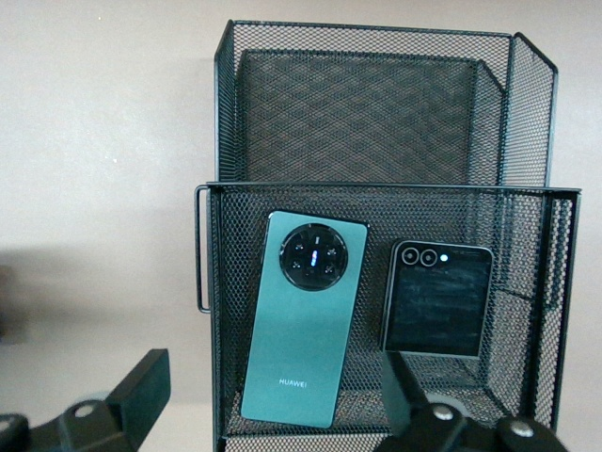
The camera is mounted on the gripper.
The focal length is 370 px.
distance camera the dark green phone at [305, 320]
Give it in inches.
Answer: ~10.2 inches
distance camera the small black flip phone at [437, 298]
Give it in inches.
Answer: ~10.2 inches
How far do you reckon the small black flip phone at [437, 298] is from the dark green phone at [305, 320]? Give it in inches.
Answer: ~3.8 inches
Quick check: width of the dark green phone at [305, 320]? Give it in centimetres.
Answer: ~6.8 centimetres
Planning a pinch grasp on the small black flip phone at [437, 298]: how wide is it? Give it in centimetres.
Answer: ~7.3 centimetres
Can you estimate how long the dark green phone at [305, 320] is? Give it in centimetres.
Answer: ~15.3 centimetres
